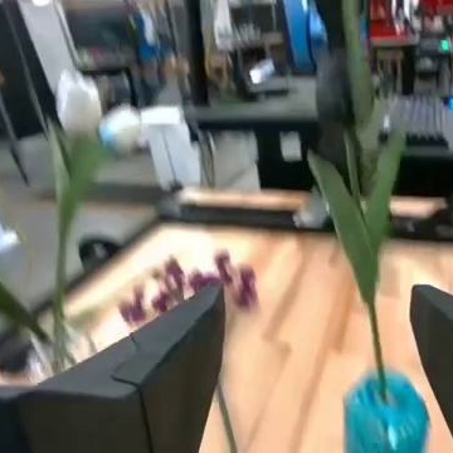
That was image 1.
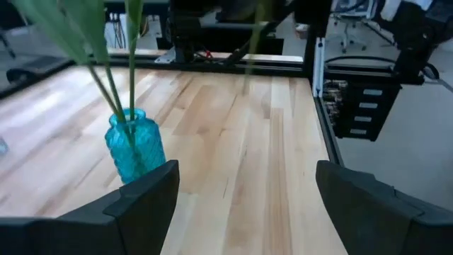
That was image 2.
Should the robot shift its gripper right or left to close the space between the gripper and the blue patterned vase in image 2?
Left.
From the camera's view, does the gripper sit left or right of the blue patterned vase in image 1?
Left.
